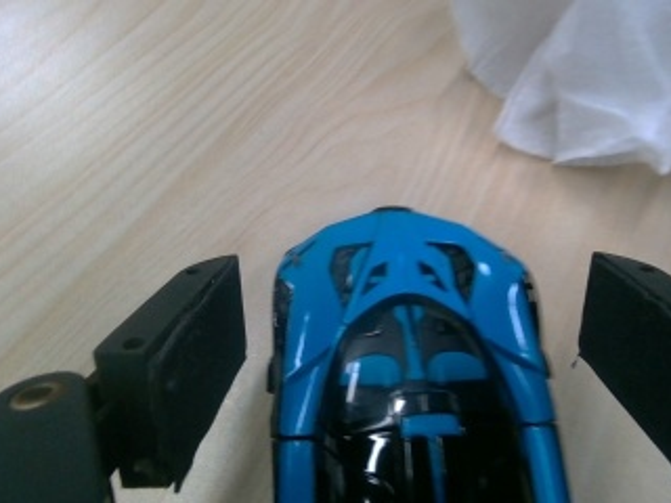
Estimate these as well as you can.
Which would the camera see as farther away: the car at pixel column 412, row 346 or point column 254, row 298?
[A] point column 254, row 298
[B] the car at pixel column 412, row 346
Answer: A
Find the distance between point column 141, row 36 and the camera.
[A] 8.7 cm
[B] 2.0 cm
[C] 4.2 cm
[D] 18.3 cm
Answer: D
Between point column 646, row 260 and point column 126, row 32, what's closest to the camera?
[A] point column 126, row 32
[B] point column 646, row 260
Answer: B
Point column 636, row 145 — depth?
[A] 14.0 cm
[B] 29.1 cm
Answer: A
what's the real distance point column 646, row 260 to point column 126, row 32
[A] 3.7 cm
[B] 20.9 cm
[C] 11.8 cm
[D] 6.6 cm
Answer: B
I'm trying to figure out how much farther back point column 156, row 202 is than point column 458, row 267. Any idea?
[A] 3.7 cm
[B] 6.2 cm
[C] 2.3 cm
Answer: A
